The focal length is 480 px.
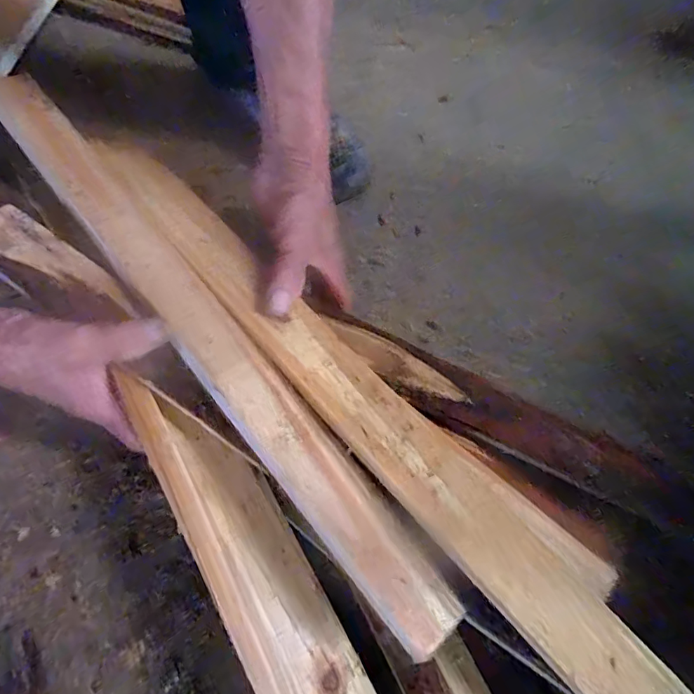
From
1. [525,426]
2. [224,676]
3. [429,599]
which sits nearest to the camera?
[429,599]

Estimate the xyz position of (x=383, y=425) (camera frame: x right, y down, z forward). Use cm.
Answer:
(2.0, 4.5, 28.2)

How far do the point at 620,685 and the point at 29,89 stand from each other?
0.53 m

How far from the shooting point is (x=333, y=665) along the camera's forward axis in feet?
0.94

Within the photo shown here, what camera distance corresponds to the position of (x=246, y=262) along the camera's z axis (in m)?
0.32

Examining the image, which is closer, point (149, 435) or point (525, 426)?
point (149, 435)

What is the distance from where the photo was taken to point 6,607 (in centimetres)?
32.4

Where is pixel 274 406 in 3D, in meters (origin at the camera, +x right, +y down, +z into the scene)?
(-0.043, 0.034, 0.282)

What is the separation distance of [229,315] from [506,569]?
21.0 centimetres

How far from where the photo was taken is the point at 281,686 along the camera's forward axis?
24.6 cm

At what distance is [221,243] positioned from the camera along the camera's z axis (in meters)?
0.33

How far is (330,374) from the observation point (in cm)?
29.3

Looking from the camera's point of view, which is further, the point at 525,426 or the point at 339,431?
the point at 525,426

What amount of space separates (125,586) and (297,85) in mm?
353

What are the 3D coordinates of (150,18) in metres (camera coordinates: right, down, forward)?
(-0.229, -0.383, 0.538)

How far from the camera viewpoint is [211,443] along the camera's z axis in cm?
31.1

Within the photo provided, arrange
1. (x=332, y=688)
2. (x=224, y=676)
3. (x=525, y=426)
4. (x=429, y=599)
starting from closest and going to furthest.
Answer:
(x=429, y=599)
(x=332, y=688)
(x=224, y=676)
(x=525, y=426)

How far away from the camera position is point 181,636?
0.33m

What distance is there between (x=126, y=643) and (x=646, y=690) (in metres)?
0.30

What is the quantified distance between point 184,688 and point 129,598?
0.07 metres

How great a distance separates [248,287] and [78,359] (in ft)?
0.36

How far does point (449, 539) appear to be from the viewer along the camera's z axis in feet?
0.84

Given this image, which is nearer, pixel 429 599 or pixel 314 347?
pixel 429 599
